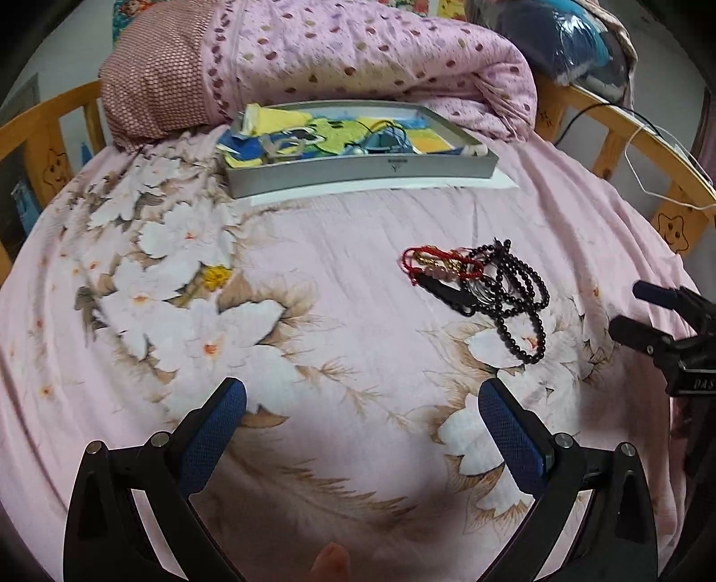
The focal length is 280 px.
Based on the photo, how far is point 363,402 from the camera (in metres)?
0.135

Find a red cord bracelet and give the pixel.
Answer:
(441,262)

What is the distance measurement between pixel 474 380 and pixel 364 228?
148 mm

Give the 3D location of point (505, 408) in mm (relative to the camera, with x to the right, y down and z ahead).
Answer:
(51, 38, 82)

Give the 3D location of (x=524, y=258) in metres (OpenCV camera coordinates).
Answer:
(0.158, -0.041, 0.228)

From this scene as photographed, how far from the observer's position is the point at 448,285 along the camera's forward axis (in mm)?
198

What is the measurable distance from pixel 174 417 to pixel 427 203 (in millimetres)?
278

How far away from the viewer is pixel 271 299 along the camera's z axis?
170 mm

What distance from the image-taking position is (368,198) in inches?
10.22

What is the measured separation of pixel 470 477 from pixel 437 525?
1.21 inches

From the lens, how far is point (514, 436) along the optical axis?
0.072 m

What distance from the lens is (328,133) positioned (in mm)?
369

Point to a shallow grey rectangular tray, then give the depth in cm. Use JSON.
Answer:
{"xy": [358, 173], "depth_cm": 27.4}

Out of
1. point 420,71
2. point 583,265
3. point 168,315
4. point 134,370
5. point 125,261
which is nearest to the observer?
point 134,370

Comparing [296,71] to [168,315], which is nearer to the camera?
[168,315]

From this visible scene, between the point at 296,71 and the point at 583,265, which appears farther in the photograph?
the point at 296,71

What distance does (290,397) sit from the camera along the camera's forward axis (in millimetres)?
131

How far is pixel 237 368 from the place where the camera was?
137mm

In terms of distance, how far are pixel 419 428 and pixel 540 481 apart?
0.081 meters
